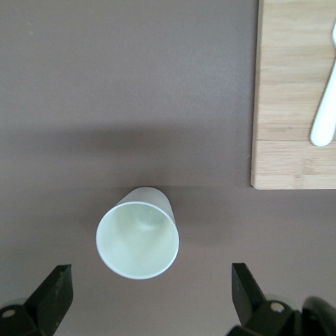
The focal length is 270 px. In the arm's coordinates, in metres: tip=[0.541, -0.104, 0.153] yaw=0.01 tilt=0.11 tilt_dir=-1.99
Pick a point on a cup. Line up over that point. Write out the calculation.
Cup: at (138, 240)
Where the gripper would land: (162, 203)
Offset right in the image ≈ -0.028 m
Offset up in the image ≈ -0.048 m
Image right, in the arm's axes = (cos(yaw), sin(yaw)) = (cos(0.01), sin(0.01)) = (1.000, 0.010)
Image up, in the arm's axes = (-sin(yaw), cos(yaw)) = (-0.010, 1.000)
Move = offset right × image right + offset up × image up = -0.028 × (1.000, 0.010) + (-0.048) × (-0.010, 1.000) = (-0.028, -0.048) m
Goal = tip + move = (0.541, -0.104) + (-0.028, -0.048) = (0.513, -0.152) m
Distance to move = √((-0.028)² + (-0.048)²) = 0.056 m
Lined up already (within 0.02 m)? 0.056 ≥ 0.02, so no
